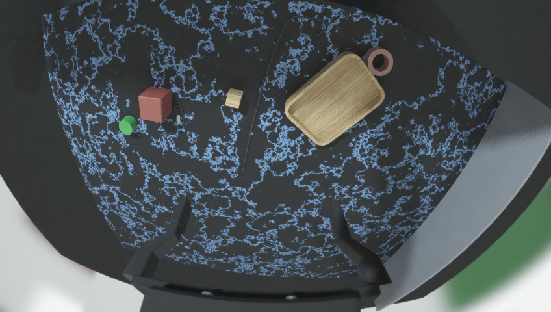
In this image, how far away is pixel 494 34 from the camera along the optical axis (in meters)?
0.805

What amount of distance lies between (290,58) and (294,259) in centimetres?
67.9

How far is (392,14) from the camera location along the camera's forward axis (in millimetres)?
875

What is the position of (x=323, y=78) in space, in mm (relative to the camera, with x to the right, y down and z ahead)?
(85, -137, 376)

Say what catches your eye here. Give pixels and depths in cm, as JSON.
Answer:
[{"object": "block", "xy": [155, 104], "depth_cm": 35.8}, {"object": "key", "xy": [178, 112], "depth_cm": 41.9}, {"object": "tray", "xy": [334, 99], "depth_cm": 40.0}, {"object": "cube", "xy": [234, 98], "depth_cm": 38.0}, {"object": "cylinder", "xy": [128, 125], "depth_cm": 41.2}]

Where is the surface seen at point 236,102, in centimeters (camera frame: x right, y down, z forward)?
(-6.8, -9.4, 38.4)

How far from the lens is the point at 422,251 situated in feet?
2.028

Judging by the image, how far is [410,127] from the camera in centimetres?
43.2

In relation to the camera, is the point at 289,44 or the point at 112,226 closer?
the point at 289,44

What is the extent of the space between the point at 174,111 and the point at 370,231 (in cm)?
66.2

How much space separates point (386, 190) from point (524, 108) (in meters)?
0.444

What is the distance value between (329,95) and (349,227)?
0.437 m

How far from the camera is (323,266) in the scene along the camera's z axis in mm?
809

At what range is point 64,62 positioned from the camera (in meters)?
0.330

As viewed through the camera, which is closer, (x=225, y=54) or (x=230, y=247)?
(x=225, y=54)

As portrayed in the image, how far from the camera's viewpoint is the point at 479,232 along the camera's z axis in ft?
1.318

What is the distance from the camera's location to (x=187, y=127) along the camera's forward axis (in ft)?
1.456

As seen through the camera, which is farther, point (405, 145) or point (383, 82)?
point (405, 145)
